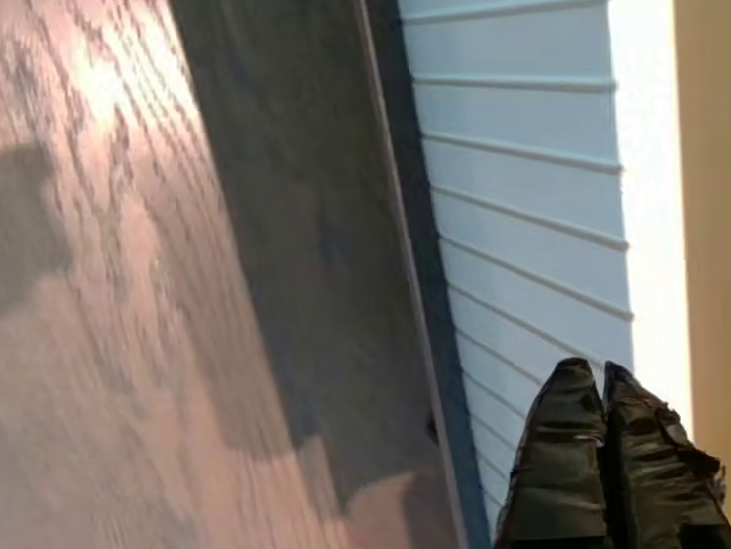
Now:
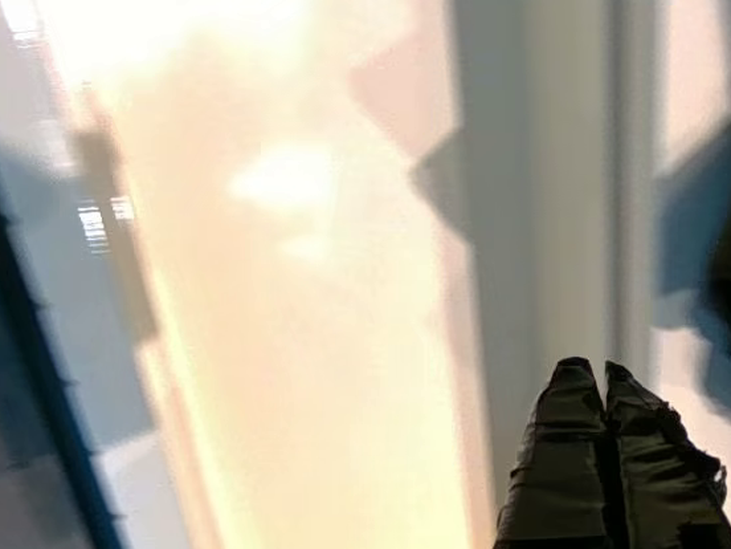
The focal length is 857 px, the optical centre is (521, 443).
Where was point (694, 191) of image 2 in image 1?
out of view
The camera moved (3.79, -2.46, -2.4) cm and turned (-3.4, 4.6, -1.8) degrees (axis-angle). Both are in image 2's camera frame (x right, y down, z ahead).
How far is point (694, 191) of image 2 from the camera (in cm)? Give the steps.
Match in image 1: out of view, so can't triangulate
Depth by eye: about 28.9 cm
